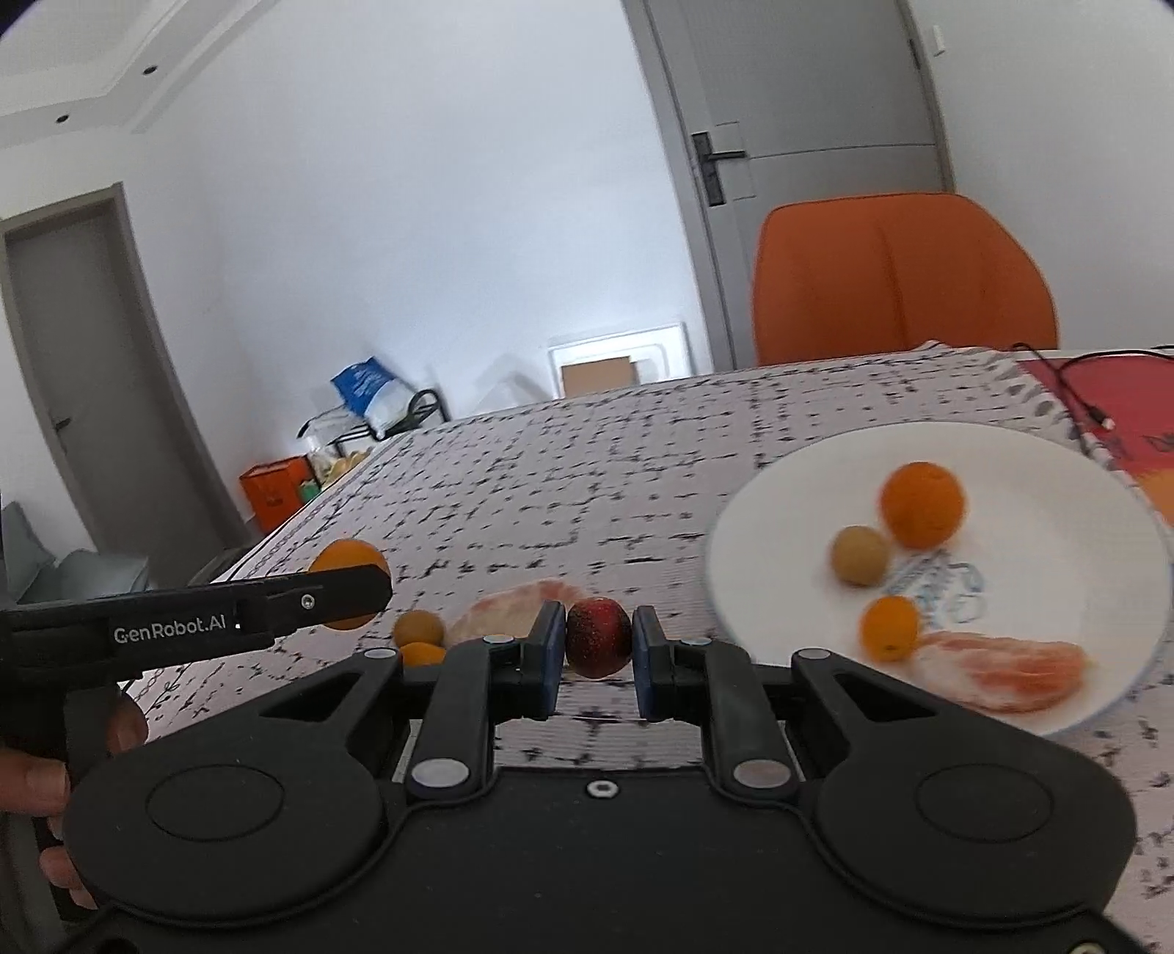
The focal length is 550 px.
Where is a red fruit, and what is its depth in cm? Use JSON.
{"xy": [596, 624], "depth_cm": 12.7}
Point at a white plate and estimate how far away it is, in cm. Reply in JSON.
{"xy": [1054, 555], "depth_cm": 18.3}
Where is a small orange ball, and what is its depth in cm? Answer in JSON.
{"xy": [923, 501], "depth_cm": 21.3}
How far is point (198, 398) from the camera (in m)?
2.277
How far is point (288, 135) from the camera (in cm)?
156.3
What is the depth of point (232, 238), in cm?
181.4
